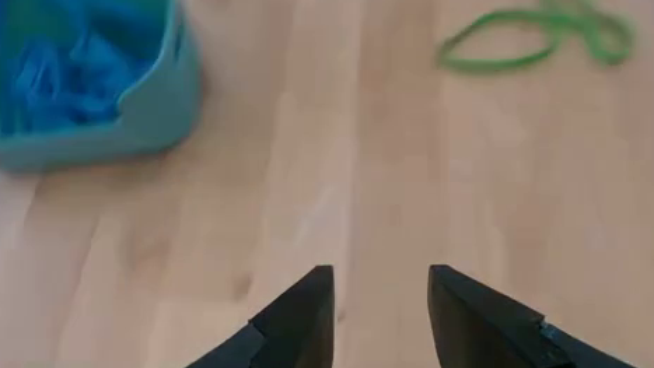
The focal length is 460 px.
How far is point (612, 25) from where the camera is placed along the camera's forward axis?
10.50 inches

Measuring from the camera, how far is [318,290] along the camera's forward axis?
0.09m

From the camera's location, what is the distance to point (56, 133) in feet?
0.79

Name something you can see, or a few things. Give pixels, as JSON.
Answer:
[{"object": "green band", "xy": [541, 39]}]

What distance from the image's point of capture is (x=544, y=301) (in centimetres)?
19.8

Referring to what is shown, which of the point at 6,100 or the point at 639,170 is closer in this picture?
the point at 639,170

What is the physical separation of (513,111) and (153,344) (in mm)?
223

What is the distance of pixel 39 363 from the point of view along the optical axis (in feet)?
0.72

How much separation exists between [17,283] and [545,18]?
0.34m

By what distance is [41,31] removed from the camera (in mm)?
284

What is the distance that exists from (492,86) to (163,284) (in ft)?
0.69

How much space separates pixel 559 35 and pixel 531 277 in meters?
0.15

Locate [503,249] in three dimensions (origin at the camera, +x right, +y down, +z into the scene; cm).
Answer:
(8.4, 3.2, 21.2)

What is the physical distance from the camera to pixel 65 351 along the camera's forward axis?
0.723 feet

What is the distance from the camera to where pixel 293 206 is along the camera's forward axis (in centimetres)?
24.1

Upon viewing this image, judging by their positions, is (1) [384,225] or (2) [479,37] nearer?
(1) [384,225]

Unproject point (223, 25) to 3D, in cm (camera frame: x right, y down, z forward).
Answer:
(-7.0, -10.7, 31.8)

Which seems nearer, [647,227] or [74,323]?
[647,227]
